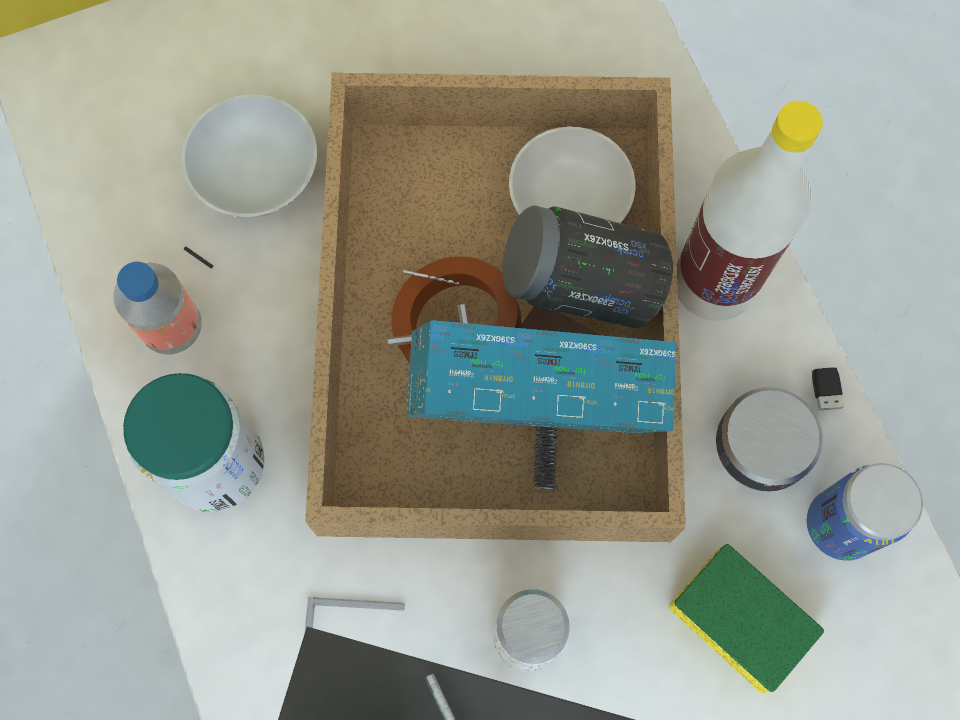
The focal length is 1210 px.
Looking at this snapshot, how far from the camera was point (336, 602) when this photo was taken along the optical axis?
1.001 metres

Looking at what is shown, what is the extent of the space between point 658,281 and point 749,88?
99.4 cm

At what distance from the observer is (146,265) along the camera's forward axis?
972mm

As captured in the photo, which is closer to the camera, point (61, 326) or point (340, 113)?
point (340, 113)

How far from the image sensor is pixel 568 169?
1.116m

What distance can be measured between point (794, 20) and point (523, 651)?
1363mm

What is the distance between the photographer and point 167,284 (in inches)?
39.04

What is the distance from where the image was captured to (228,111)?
111.4 centimetres

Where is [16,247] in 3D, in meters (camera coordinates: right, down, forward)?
(-0.689, -0.167, 1.791)

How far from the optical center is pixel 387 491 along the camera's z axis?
3.383ft

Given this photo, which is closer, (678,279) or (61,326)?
(678,279)

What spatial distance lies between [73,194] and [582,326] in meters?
0.487

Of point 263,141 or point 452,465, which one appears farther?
point 263,141

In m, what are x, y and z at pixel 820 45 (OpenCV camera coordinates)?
(0.535, -0.494, 1.893)

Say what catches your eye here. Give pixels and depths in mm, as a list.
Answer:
- bowl (249, 155): 1123 mm
- sponge (746, 619): 965 mm

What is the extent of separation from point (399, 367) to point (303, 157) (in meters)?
0.219

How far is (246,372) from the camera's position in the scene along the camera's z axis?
1.065 m

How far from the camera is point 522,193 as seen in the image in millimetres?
1096
